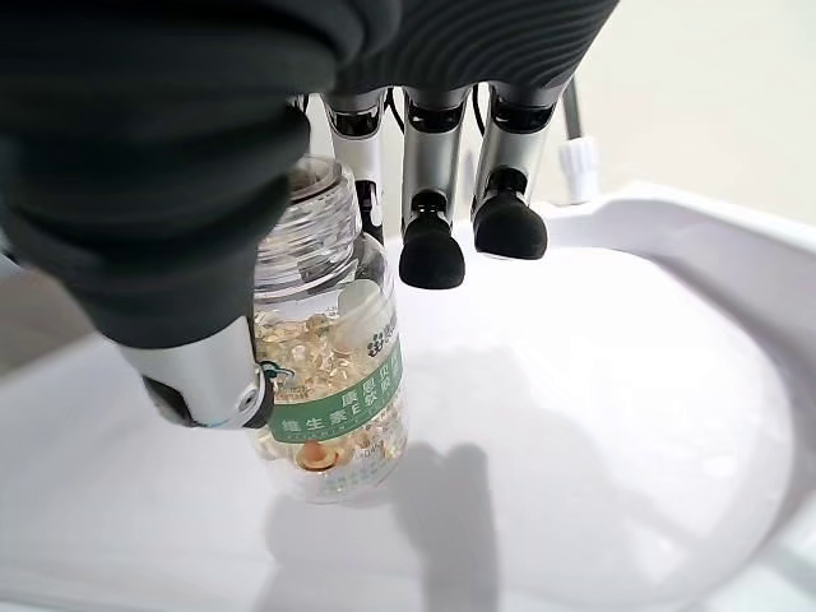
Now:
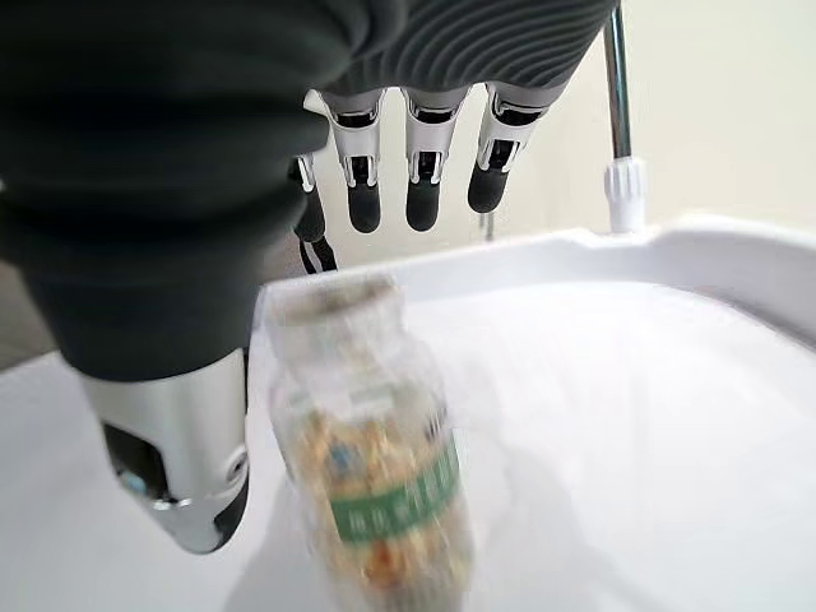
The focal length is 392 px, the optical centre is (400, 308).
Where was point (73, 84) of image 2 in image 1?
on the gripper
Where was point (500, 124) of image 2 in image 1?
on the gripper
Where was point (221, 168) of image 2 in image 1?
on the gripper
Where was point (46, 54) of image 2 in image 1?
on the gripper
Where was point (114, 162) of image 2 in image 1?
on the gripper
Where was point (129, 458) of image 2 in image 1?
on the gripper
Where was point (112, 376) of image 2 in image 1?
on the gripper
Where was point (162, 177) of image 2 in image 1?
on the gripper
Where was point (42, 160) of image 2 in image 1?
on the gripper
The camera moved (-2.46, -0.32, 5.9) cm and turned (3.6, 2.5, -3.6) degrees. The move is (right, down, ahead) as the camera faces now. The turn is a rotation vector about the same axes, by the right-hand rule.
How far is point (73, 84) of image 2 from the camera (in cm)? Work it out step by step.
In image 1: it moves with the camera, so can't triangulate
Estimated depth ≈ 3.6 cm
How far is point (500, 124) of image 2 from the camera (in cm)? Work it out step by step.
In image 1: it moves with the camera, so can't triangulate
Estimated depth ≈ 11.9 cm
